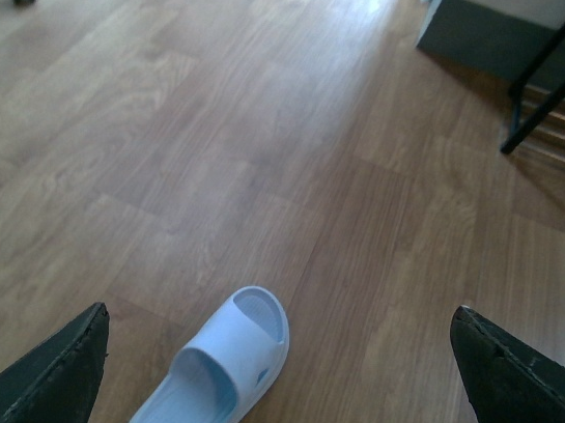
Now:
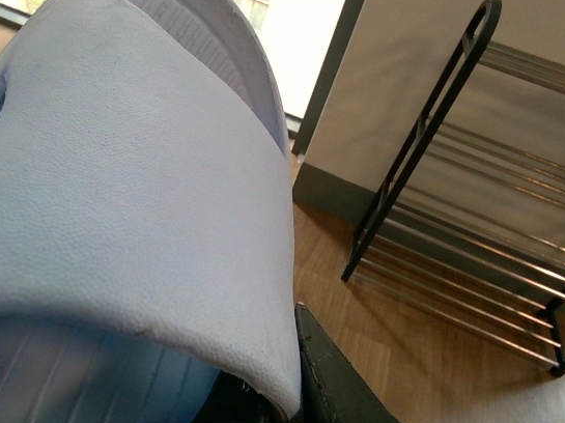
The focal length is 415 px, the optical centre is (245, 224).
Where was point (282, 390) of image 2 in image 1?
moved
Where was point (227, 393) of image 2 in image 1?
on the gripper
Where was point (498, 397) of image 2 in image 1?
out of view
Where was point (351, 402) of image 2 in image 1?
on the gripper
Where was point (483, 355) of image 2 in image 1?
out of view
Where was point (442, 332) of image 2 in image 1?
out of view
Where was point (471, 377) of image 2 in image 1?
out of view
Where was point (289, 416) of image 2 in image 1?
on the gripper
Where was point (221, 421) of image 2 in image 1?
on the gripper
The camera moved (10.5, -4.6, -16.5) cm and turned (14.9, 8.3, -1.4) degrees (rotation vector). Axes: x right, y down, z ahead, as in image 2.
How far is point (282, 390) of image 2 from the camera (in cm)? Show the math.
Match in image 1: it moved, so can't triangulate
Depth ≈ 6.6 cm
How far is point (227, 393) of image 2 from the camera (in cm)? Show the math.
Match in image 1: it moves with the camera, so can't triangulate
Depth ≈ 6.6 cm
